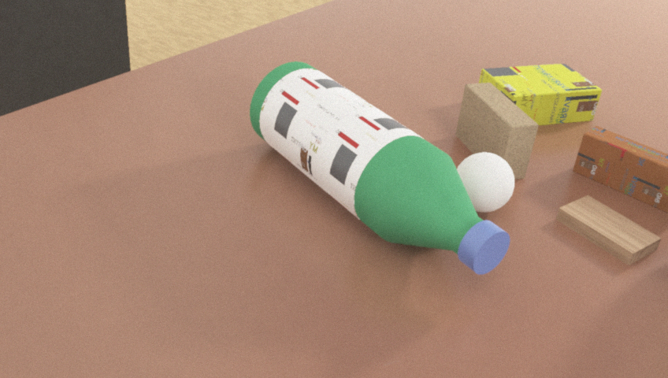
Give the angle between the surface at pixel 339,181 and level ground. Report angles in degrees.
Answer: 87
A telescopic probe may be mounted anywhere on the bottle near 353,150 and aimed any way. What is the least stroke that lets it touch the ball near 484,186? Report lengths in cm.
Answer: 1.8
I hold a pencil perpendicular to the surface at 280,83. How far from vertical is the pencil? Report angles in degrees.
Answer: 35
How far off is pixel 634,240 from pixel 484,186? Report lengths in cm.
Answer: 10.8
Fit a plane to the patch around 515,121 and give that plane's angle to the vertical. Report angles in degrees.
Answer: 89
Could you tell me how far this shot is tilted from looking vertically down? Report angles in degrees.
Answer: 57
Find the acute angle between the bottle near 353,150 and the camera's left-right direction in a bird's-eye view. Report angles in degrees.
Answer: 54
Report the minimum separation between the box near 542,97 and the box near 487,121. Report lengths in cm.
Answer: 2.9
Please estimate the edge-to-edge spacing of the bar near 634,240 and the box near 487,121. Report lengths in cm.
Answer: 5.0
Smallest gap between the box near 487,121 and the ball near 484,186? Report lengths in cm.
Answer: 2.2
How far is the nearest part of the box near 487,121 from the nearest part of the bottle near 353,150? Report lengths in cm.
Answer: 7.8
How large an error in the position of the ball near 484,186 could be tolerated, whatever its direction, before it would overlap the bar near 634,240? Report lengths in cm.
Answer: 3.6
